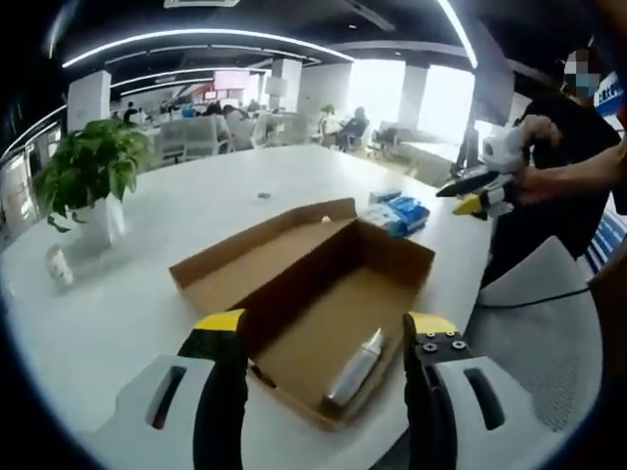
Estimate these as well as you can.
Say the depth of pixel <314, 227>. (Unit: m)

Looks like 0.405 metres.

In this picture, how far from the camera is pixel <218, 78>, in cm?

234.5 centimetres or so.

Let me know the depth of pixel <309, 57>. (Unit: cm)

Somewhere near 453.4 centimetres.

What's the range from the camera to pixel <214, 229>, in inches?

Maybe 17.6 inches.

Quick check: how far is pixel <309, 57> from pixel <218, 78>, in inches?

Somewhere around 148.2 inches.

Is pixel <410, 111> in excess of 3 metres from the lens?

yes

